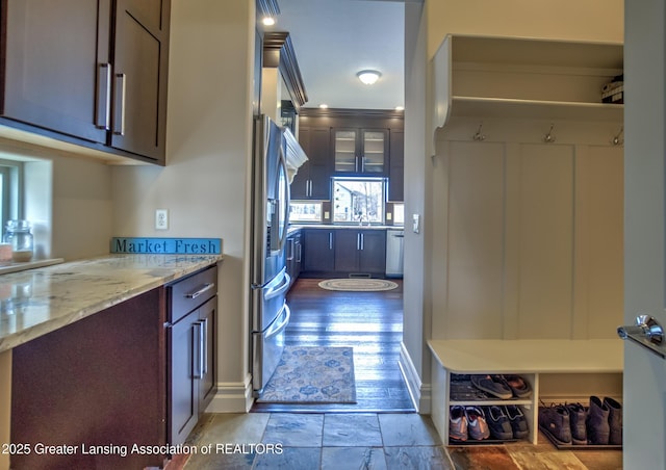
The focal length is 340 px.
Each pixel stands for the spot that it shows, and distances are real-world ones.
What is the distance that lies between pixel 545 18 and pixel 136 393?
9.18ft

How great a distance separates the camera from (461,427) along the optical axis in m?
1.71

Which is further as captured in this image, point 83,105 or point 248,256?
point 248,256

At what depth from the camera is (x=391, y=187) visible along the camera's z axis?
20.4 ft

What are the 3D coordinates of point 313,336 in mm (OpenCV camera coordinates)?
(-176, 928, 3145)

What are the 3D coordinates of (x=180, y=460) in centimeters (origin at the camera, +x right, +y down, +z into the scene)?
(-69, 101, 155)

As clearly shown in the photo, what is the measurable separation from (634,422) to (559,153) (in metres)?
1.71

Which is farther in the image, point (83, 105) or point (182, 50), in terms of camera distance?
point (182, 50)

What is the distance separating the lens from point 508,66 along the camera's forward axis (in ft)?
6.53

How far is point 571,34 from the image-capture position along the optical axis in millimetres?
1981

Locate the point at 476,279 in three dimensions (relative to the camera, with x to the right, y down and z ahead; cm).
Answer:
(84, 26, 202)

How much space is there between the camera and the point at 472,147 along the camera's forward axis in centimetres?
199

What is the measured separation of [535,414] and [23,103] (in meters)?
2.45

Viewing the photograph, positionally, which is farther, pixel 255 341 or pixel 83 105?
pixel 255 341

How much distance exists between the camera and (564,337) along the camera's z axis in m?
2.06

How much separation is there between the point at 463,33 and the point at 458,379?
1.90 meters

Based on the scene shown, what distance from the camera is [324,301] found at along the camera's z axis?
4387 millimetres

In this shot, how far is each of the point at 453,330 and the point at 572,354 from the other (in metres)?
0.62

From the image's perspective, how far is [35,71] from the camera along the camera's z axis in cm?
113

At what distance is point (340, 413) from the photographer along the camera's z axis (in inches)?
75.9

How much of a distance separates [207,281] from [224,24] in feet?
4.65
